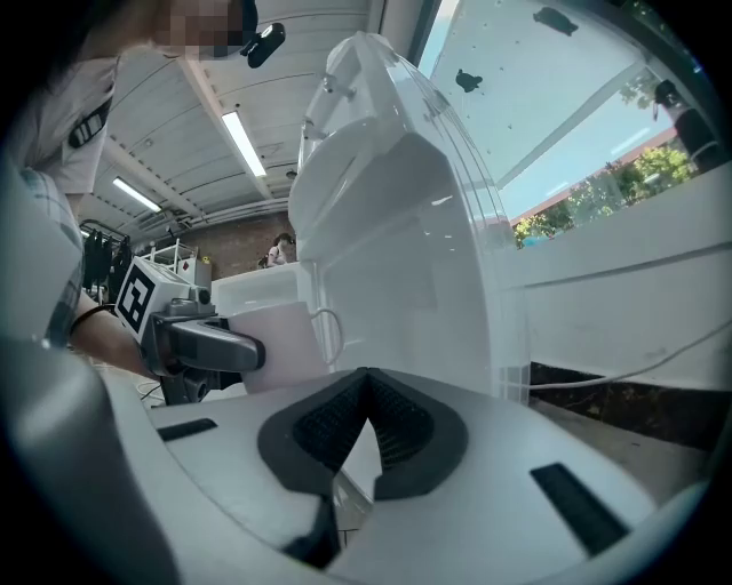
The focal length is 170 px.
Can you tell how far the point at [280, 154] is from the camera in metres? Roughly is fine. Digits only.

2.4

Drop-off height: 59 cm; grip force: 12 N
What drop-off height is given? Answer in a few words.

59 cm

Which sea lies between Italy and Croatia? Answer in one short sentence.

The Adriatic Sea lies between Italy and Croatia.

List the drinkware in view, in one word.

Mug

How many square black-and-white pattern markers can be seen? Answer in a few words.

Just one

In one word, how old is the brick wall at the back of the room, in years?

Unknown

